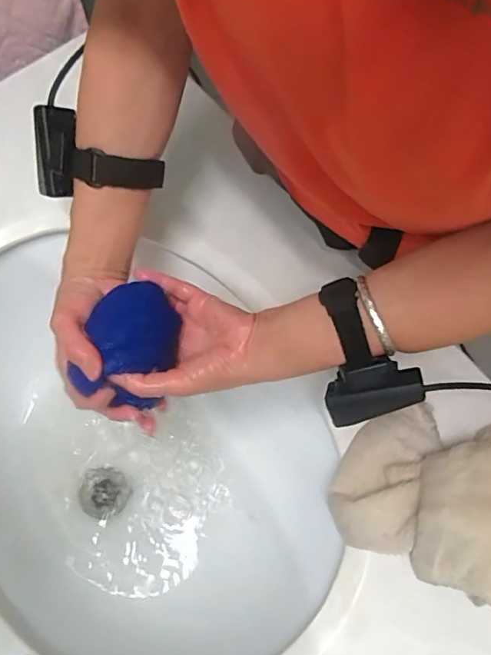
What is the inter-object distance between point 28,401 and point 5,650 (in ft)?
0.904

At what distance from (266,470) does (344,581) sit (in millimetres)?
167

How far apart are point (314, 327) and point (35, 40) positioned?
56.5cm

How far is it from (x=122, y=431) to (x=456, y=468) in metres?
0.390

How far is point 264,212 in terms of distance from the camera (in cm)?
53.7

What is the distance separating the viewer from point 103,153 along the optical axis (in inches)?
15.57

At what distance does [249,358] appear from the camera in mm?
378

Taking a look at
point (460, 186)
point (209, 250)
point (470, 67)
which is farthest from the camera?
point (209, 250)

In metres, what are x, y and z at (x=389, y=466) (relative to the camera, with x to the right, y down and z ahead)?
(0.130, 0.125, 0.433)

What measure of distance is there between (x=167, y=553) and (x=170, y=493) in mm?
66

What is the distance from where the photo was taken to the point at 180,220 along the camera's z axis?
538 mm

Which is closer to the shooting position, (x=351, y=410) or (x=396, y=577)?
(x=351, y=410)

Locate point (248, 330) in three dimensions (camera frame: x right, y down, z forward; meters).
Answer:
(0.003, 0.004, 0.385)

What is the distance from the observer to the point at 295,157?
298mm

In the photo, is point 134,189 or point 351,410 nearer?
point 351,410

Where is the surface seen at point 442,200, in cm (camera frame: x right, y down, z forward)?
(9.3, -5.9, 23.5)

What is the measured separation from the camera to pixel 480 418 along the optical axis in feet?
1.541

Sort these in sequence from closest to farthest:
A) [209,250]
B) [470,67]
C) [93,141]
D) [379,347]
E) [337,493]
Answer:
[470,67] → [379,347] → [93,141] → [337,493] → [209,250]

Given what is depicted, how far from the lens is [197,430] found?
601mm

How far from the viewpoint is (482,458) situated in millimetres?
388

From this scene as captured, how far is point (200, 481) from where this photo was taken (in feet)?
1.898

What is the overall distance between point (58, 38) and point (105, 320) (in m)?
0.478
